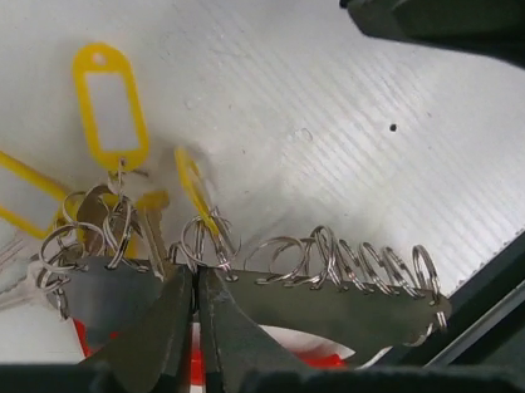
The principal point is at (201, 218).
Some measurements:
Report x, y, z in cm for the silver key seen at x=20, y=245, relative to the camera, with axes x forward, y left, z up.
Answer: (20.1, 7.4, -1.1)
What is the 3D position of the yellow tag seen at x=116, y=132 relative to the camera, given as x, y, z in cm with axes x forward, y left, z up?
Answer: (18.7, 3.2, 3.3)
